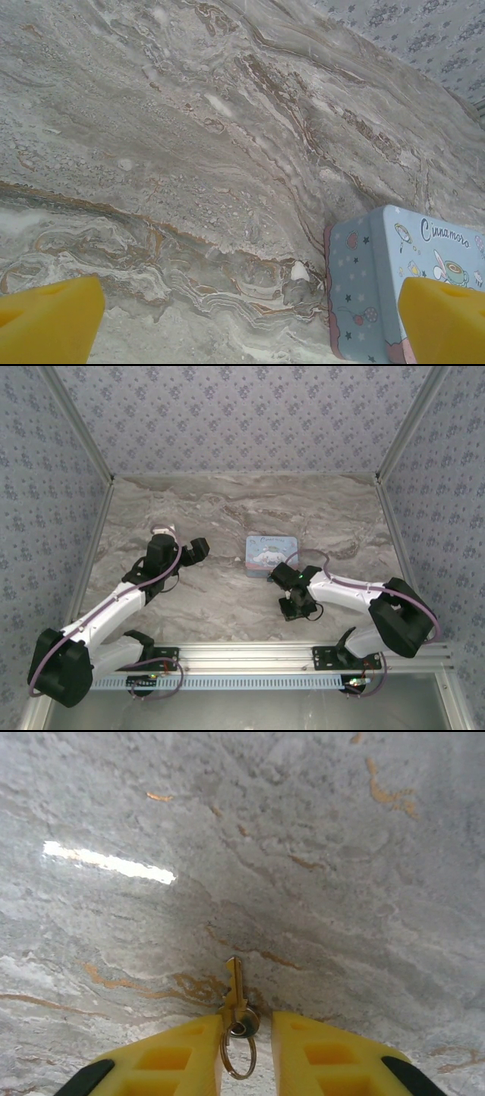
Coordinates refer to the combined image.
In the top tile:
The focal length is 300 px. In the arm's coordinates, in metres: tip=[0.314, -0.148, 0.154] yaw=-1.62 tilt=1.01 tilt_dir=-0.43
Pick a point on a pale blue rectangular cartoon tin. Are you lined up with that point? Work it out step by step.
Pale blue rectangular cartoon tin: at (379, 273)
Where the gripper would land if lowered vertically: (144, 311)
Gap right in the image ≈ 0.166 m
Gap up in the image ≈ 0.031 m
Image right, in the arm's axes = (cos(yaw), sin(yaw)) = (cos(-1.62), sin(-1.62)) = (-0.049, -0.999)
Image up, in the arm's axes = (-sin(yaw), cos(yaw)) = (0.999, -0.049)
Move = gap right * image right + gap up * image up = 0.166 * (-0.049, -0.999) + 0.031 * (0.999, -0.049) = (0.023, -0.167) m
Goal = tip + move = (0.314, -0.148) + (0.023, -0.167) = (0.337, -0.315) m
Length of the move = sqrt(0.023^2 + (-0.167)^2) = 0.169 m
Lined up (within 0.02 m)? 0.169 >= 0.02, so no
